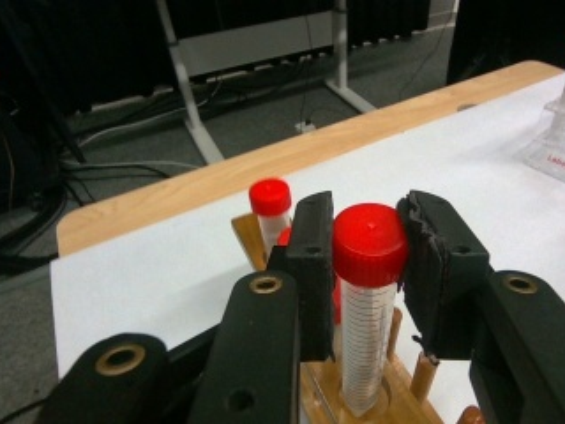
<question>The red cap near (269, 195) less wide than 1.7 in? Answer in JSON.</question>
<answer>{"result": true}</answer>
